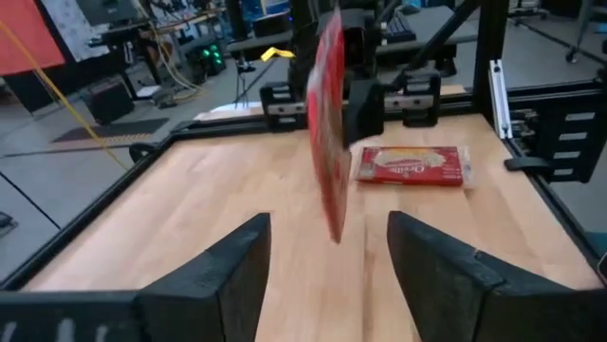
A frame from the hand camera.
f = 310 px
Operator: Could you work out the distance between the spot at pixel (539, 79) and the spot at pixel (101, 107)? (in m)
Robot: 4.838 m.
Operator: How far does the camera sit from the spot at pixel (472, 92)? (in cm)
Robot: 63.2 cm.
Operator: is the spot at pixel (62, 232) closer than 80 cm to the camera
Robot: Yes.
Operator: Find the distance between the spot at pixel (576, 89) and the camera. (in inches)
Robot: 23.6 in.
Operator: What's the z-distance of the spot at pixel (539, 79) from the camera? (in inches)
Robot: 106.8 in.
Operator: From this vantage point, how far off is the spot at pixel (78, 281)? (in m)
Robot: 0.435 m.
